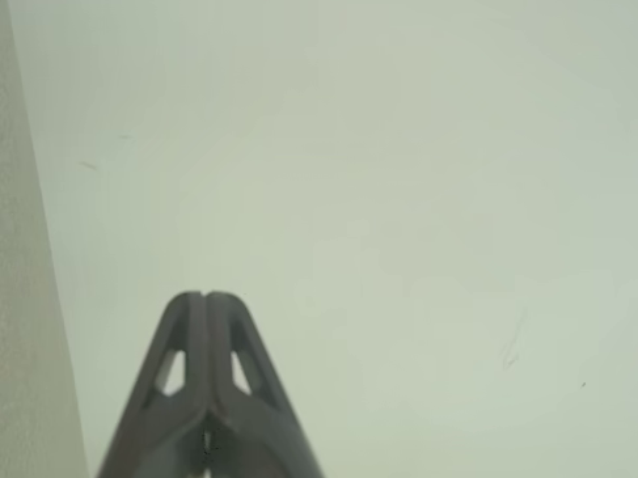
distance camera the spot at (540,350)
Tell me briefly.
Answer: About 668 millimetres.
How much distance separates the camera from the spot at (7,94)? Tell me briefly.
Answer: Close to 361 millimetres.
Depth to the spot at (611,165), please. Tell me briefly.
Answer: About 579 millimetres from the camera.
